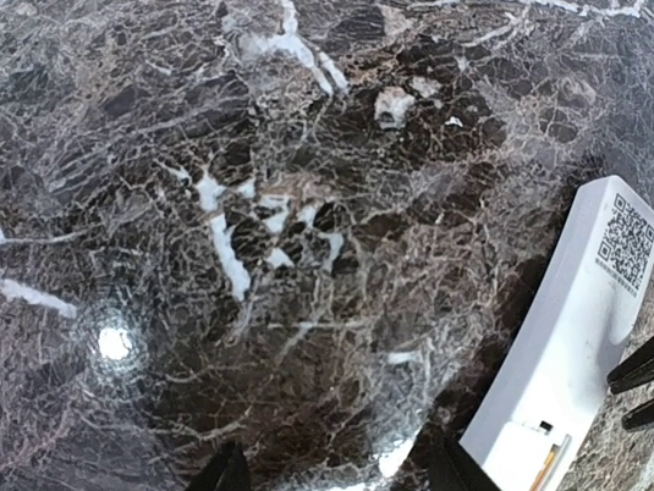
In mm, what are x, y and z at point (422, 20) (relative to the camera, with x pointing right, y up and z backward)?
(36, 85, -140)

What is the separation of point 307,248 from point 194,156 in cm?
4.5

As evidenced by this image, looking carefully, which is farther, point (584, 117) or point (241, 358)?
point (584, 117)

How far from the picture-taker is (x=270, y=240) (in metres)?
0.125

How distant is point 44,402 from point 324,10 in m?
0.166

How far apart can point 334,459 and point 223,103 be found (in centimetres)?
11.9

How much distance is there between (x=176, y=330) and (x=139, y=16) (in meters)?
0.110

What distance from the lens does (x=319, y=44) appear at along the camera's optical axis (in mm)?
133

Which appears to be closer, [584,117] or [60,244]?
[60,244]

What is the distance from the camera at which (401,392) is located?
12.6 centimetres

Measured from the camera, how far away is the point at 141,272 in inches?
4.67

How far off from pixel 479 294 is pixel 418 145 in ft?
0.176

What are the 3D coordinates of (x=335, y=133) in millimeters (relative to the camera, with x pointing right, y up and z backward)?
(3, 36, -131)

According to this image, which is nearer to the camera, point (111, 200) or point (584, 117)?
point (111, 200)

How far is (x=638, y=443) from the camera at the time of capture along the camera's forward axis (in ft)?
0.451

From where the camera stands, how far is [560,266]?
0.126 metres

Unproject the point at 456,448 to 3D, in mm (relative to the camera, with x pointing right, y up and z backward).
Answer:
(29, -45, -83)

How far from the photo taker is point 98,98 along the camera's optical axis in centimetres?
12.1

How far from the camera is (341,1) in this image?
0.136m

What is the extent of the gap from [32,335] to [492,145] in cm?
17.0

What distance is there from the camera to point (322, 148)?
0.426 ft
